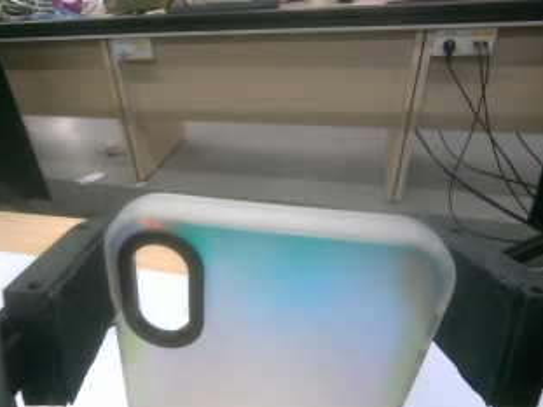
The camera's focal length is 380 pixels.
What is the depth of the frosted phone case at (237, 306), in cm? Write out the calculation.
Actual span ≈ 7.0 cm
Edges: (117, 306), (444, 306)
Span in pixels = 444 − 117 = 327 px
Depth = focal length × actual span / span in pixels = 380 × 7.0 / 327 = 8.1 cm
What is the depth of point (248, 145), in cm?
220.2
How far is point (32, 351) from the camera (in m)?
0.07
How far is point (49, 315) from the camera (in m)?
0.07
